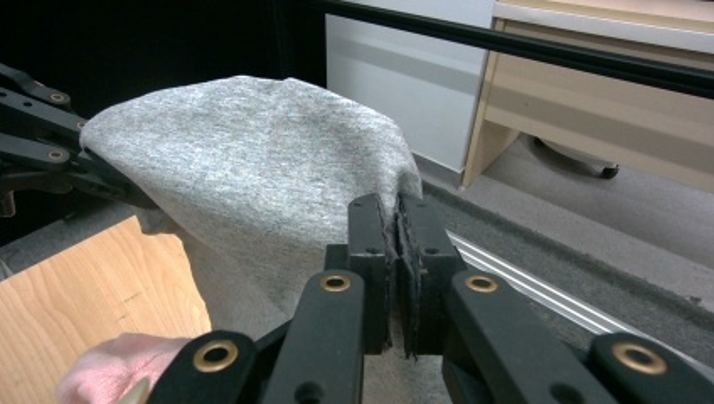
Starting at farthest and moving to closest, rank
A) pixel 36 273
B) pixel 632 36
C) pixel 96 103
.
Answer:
pixel 96 103 > pixel 632 36 > pixel 36 273

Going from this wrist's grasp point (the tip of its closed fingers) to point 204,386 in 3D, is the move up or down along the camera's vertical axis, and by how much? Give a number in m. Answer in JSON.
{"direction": "down", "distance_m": 0.018}

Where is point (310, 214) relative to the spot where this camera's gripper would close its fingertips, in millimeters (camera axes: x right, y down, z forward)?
(-23, -2, 6)

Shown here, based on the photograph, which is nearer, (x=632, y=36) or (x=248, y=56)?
(x=632, y=36)

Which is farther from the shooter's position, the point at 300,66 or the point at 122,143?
the point at 300,66

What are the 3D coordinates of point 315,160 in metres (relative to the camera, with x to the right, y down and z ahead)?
(-0.014, -0.014, 0.128)

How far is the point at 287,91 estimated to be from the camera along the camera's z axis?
142 mm

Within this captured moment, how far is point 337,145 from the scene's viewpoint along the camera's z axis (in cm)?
12.8

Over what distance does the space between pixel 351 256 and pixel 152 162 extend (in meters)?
0.11

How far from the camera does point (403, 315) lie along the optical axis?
8.6 centimetres

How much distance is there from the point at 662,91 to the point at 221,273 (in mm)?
1224

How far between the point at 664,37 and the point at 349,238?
45.56 inches

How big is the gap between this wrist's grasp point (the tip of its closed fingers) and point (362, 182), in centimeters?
1.6

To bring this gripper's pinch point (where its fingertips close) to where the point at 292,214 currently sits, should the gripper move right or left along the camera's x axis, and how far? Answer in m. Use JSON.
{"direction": "left", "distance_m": 0.030}

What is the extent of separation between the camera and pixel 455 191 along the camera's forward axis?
5.001 feet

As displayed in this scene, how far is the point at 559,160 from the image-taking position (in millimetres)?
1674

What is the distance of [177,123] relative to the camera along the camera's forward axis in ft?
0.50

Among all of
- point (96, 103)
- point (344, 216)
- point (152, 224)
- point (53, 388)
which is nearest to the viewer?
point (344, 216)

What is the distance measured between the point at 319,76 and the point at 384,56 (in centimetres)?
27.5

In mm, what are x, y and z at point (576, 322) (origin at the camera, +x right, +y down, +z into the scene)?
(641, 351, 1057)

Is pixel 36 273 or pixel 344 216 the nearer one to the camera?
pixel 344 216

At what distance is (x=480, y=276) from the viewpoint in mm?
72

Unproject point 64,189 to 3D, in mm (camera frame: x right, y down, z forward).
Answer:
(-136, -6, 169)

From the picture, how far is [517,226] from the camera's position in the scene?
4.448 feet

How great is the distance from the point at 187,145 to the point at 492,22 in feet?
3.96

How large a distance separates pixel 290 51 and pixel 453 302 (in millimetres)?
1495

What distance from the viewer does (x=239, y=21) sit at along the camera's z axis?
1.40 metres
